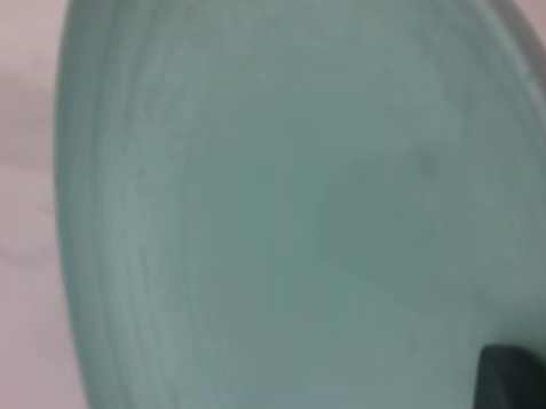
(1) Estimate the real-world distance between the surface at (17, 256) and the surface at (509, 371). In millimeters, please.
Solution: 400 millimetres
(2) Is it the surface at (14, 71) or the surface at (509, 371) that's closer to the camera?
Solution: The surface at (509, 371)
(3) How far does the surface at (26, 37) sit from the surface at (41, 341) (millimeters)?
Solution: 232 millimetres
(4) how far is it the surface at (0, 352) to the surface at (45, 173)
In millimeters, please.
Solution: 117 millimetres
